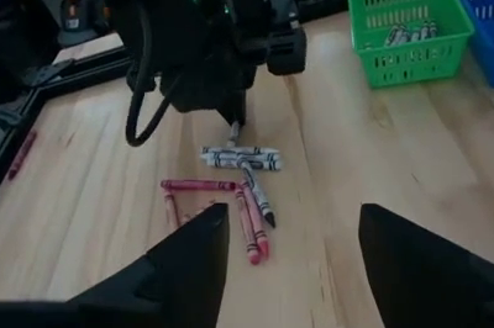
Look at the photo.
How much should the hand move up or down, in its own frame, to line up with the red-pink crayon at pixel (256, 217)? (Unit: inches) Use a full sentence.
The up/down offset of the red-pink crayon at pixel (256, 217) from the tool axis, in the tool frame, is 4.6 inches down.
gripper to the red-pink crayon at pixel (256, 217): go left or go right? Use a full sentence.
To bring the tool in line with the red-pink crayon at pixel (256, 217), nudge it left.
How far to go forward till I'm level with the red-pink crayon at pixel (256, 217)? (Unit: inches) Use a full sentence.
Along the tool axis, the red-pink crayon at pixel (256, 217) sits beyond the tool tip by 8.4 inches.
